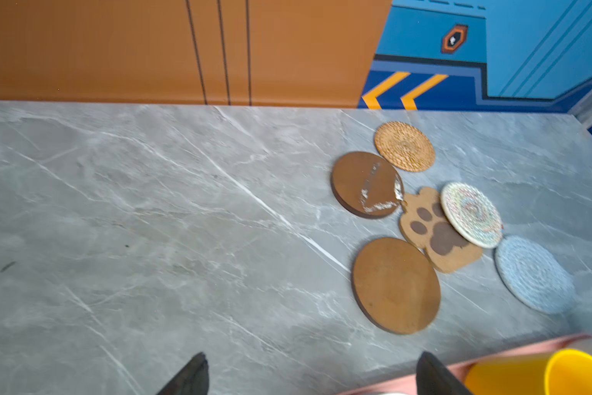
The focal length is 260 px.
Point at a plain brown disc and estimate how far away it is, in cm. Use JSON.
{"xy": [365, 179], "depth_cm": 37.9}
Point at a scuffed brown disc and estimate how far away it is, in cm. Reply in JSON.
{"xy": [393, 275], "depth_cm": 31.2}
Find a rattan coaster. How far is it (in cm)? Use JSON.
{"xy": [535, 277], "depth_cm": 36.0}
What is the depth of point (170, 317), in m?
0.258
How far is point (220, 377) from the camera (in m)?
0.241
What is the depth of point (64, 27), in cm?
32.1
